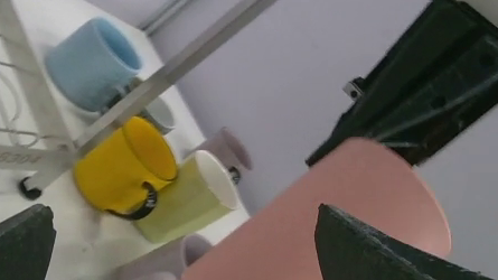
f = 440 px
> Would telling the robot to swing its gripper rightward in the camera frame send it toward it or away from it, with respect to the grey-blue cup at column 96, row 62? Answer in JSON.
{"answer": "away from it"}
> Which way, right or left, is the wrong direction to pan the camera to centre the grey-blue cup at column 96, row 62? Answer in JSON.
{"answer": "right"}
